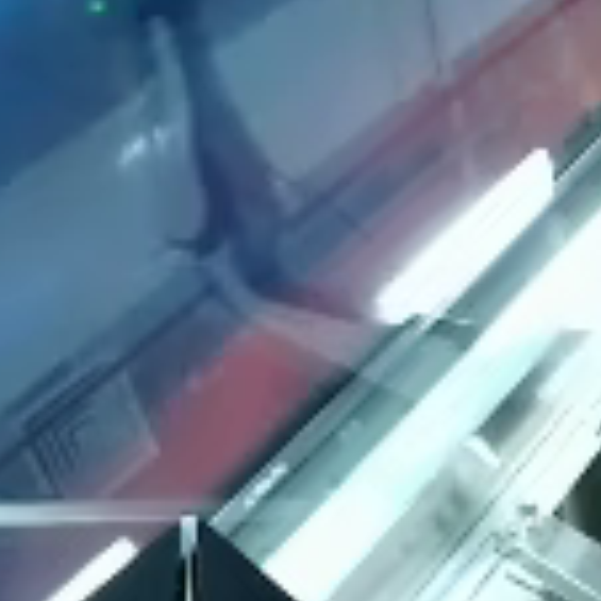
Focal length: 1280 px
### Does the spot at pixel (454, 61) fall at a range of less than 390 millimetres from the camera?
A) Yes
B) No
B

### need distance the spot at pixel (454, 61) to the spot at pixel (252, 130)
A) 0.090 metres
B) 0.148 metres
B

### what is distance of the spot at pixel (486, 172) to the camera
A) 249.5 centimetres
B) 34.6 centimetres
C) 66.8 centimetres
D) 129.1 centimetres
C

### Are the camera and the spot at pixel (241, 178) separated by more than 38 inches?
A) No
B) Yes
A

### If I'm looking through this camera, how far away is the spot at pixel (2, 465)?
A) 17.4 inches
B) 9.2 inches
A

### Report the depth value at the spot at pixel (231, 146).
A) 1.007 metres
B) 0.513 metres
B

